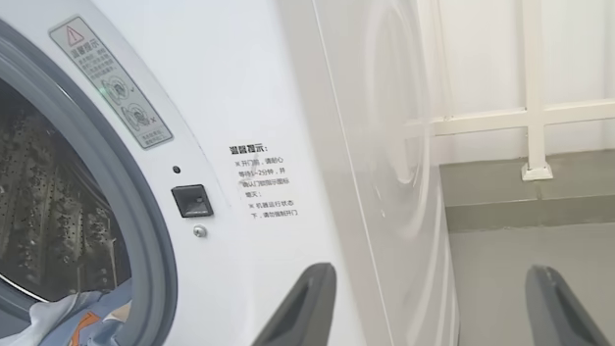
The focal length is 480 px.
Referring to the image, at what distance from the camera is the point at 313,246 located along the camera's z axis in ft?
0.935

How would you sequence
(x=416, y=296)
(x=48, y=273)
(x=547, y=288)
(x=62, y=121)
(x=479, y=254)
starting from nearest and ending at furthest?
(x=547, y=288) < (x=62, y=121) < (x=416, y=296) < (x=48, y=273) < (x=479, y=254)

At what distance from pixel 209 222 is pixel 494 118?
0.925m

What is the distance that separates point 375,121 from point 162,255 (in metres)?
0.177

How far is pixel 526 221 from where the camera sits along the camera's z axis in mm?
1016

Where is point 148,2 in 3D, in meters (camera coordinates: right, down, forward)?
(-0.073, -0.079, 0.261)

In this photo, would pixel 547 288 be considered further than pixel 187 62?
No

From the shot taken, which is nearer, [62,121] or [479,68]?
[62,121]

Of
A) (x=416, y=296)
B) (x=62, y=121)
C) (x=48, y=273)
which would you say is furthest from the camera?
(x=48, y=273)

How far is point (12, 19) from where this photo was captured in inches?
12.42

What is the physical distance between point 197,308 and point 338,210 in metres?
0.144

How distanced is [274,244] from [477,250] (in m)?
0.808

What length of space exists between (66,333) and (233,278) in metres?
0.200

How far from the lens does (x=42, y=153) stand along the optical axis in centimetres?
76.5

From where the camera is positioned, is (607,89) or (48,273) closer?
(48,273)

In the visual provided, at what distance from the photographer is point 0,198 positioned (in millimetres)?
692

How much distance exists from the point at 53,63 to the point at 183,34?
0.328 ft

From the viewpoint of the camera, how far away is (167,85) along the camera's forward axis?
0.276 metres

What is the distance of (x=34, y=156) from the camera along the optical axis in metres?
0.757

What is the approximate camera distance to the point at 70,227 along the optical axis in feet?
2.479

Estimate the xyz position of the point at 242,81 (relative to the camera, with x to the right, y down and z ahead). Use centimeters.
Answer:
(-3.0, -4.4, 26.0)

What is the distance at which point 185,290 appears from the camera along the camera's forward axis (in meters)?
0.357

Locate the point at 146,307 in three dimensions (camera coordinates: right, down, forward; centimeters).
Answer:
(-11.5, 9.9, 37.3)
